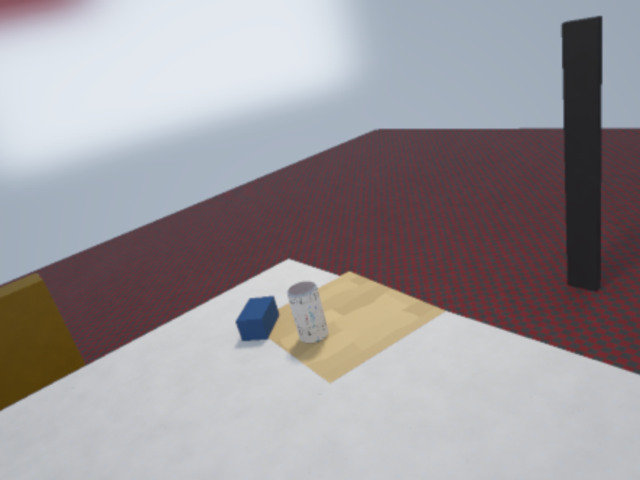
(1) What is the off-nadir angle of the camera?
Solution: ~69°
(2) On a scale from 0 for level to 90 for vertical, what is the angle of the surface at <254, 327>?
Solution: ~88°
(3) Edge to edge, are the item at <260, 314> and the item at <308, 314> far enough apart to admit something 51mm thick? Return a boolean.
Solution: true
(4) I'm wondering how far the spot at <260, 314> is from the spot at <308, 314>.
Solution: ~139mm
